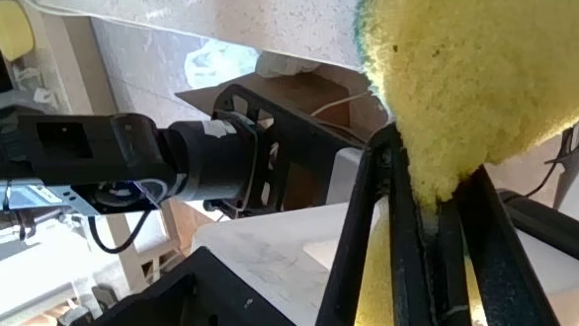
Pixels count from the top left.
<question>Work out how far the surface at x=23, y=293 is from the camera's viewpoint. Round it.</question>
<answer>around 355 centimeters</answer>
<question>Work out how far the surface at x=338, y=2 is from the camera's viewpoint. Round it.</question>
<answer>around 51 centimeters</answer>
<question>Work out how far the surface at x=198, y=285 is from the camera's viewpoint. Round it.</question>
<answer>around 35 centimeters</answer>
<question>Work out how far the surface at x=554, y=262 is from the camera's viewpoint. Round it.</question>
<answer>around 44 centimeters</answer>
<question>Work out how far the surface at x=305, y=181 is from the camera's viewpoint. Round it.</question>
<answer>around 67 centimeters</answer>
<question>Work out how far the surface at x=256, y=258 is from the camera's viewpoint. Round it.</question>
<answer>around 36 centimeters</answer>
